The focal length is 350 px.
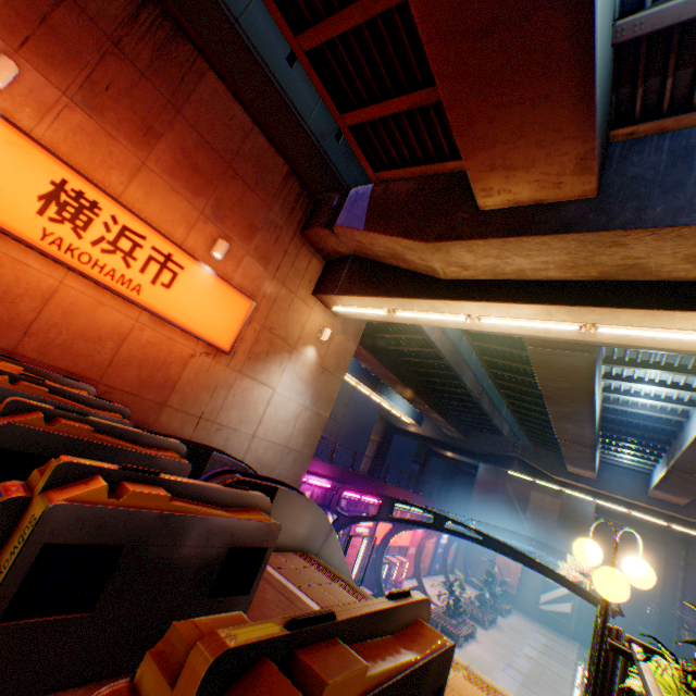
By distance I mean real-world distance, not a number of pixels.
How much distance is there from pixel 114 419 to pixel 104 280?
318 centimetres

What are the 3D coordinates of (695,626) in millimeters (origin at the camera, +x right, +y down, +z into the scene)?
(32574, 26151, 32625)

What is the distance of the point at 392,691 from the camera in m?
1.58

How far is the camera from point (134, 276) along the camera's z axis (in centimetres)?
738

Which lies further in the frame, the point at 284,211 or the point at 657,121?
the point at 284,211

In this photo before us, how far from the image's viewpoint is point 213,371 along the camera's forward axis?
9289 millimetres

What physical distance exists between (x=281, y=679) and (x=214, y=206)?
9.44 m

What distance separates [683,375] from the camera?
12.8 meters

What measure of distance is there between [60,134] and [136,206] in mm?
1564

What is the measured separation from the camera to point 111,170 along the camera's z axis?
6.99 m

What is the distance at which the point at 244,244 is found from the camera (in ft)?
31.2

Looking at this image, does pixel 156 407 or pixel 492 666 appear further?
pixel 492 666

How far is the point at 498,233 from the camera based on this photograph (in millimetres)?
6996

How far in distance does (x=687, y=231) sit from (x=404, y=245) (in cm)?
511

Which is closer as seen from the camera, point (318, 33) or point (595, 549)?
point (595, 549)

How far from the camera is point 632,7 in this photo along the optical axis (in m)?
5.12

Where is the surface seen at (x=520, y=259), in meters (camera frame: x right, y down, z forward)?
(3.60, -1.85, 7.28)

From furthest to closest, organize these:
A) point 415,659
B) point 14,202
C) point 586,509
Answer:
1. point 586,509
2. point 14,202
3. point 415,659

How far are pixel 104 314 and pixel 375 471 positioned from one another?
39220 millimetres

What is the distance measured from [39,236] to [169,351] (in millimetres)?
3218

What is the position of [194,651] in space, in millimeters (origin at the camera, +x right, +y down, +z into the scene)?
(-469, 927, 1062)

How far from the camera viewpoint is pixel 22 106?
5914 millimetres

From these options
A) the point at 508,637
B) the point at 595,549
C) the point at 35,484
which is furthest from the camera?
the point at 508,637
